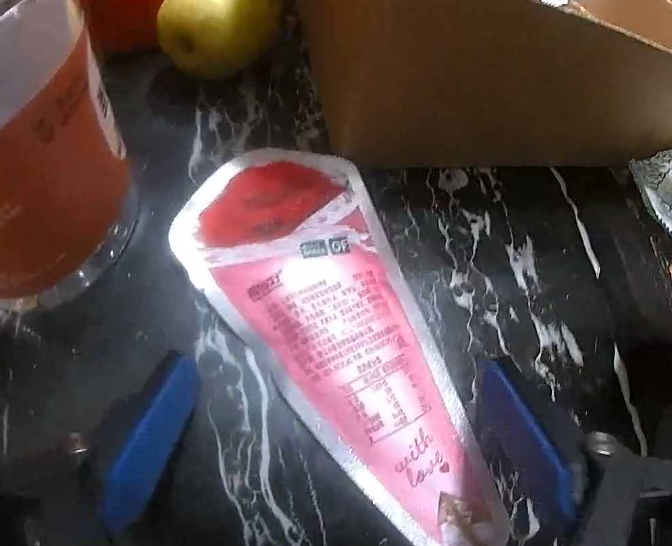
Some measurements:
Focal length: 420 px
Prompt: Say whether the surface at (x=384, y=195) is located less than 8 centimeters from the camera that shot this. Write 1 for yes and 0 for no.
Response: 0

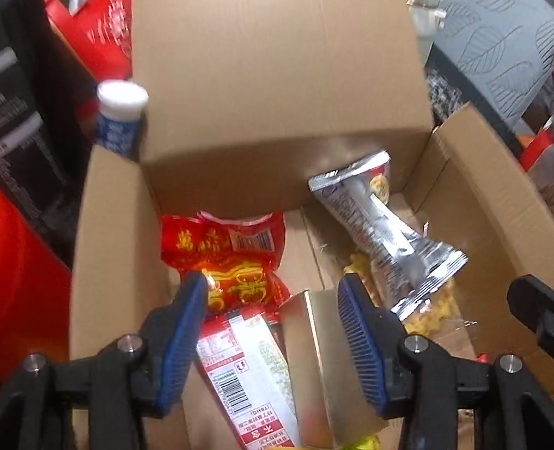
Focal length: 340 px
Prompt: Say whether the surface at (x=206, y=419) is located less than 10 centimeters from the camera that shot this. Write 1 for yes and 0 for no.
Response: 0

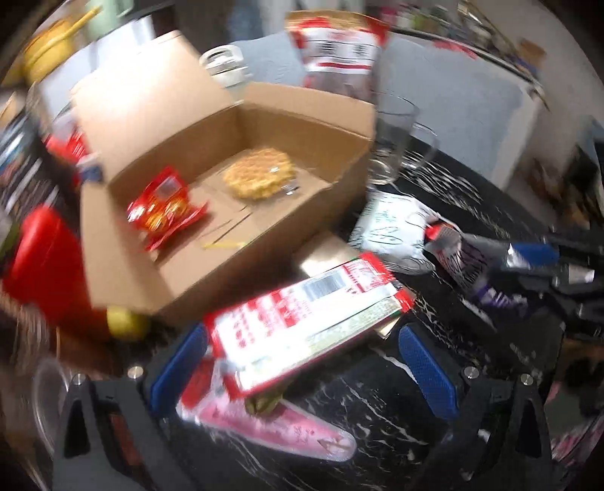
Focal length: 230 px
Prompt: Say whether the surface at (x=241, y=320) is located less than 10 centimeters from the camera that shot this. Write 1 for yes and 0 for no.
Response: 0

